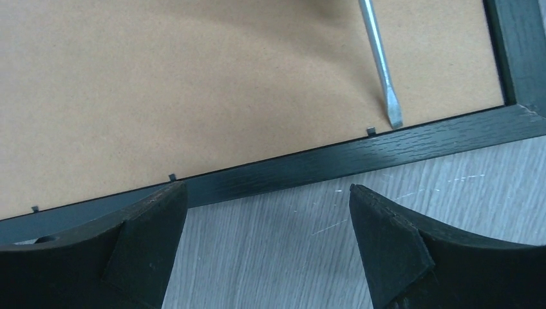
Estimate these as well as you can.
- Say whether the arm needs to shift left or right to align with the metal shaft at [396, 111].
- Right.
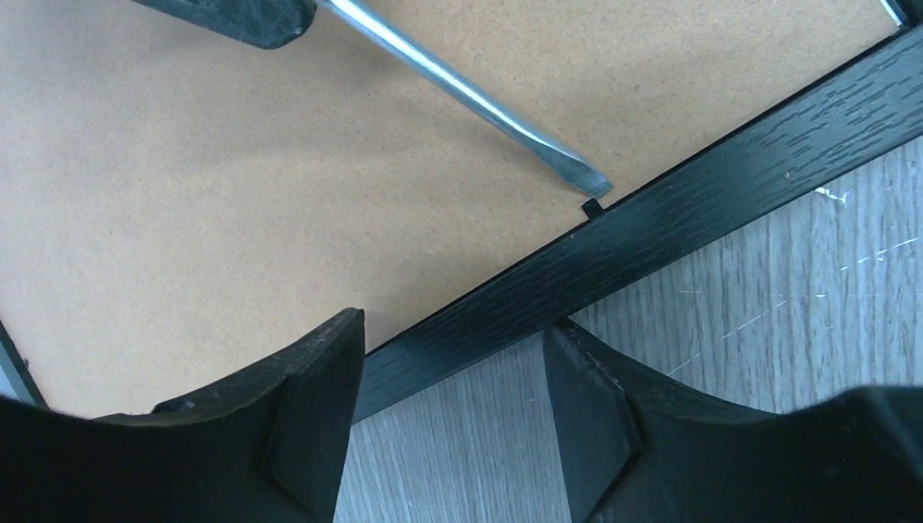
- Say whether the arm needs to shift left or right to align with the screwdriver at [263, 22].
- Left.
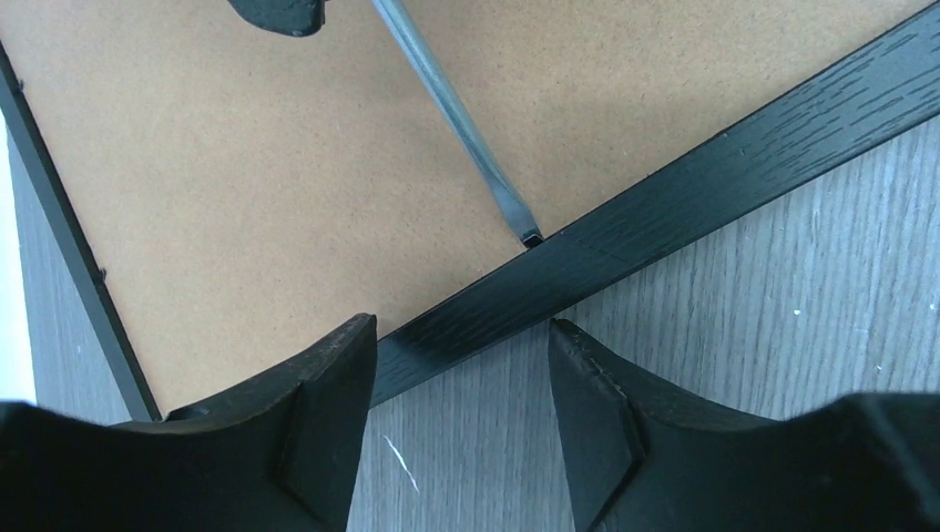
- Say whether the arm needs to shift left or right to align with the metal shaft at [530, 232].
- Right.
